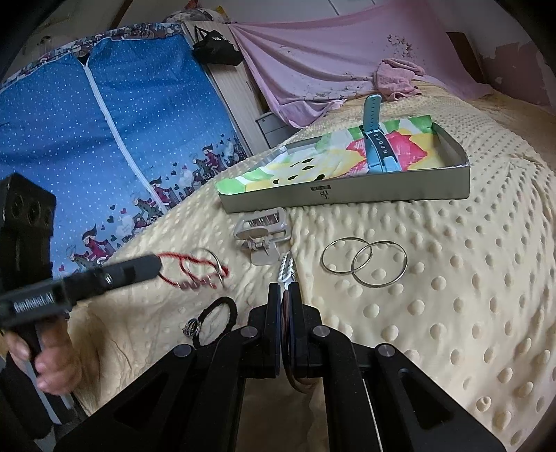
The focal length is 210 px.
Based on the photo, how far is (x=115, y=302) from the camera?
0.219m

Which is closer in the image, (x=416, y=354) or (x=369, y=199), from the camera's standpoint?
(x=416, y=354)

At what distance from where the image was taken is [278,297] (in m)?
0.104

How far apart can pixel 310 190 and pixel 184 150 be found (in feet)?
3.120

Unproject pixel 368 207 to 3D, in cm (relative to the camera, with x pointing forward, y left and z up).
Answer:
(20.8, -9.3, 2.9)

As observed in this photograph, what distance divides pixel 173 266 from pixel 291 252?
180 millimetres

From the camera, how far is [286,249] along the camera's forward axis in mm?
221

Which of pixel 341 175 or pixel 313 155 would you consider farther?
pixel 313 155

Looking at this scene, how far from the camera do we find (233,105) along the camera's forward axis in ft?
4.299

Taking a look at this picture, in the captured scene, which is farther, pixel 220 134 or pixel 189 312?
pixel 220 134

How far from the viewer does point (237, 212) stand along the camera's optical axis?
333 mm

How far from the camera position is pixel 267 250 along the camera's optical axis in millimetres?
225

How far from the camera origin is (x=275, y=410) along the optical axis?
3.76 inches

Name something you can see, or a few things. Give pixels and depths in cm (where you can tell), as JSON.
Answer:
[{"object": "silver hair clip", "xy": [261, 236], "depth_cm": 21.8}, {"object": "blue watch strap", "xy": [376, 146], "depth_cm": 19.7}, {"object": "shallow grey tray", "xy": [347, 196], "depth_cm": 21.8}, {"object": "black hair tie", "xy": [217, 323]}, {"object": "red cord bracelet", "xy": [195, 273]}, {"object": "bumpy yellow blanket", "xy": [451, 313], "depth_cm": 8.9}]

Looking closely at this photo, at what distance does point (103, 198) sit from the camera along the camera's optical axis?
24.66 inches

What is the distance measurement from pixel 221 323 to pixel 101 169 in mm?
887

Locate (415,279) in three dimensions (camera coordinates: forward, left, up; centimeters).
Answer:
(12.1, -9.2, -3.0)

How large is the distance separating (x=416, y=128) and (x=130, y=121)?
1.061 metres
